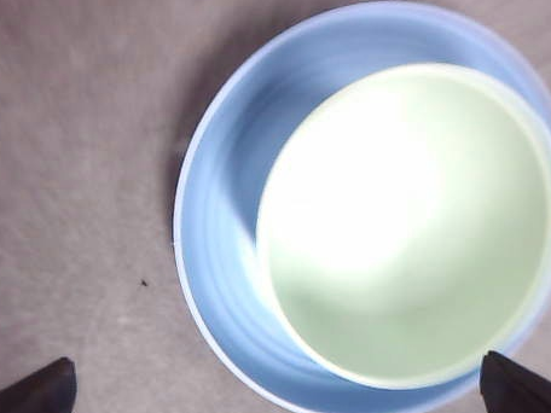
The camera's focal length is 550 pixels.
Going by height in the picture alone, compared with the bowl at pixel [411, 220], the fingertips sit lower.
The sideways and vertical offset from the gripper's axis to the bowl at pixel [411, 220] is 0.07 metres right and 0.02 metres down.
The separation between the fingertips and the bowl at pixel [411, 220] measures 0.19 metres.
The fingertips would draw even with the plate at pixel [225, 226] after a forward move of 0.15 metres.
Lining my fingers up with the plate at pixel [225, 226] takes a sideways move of 0.03 metres left.
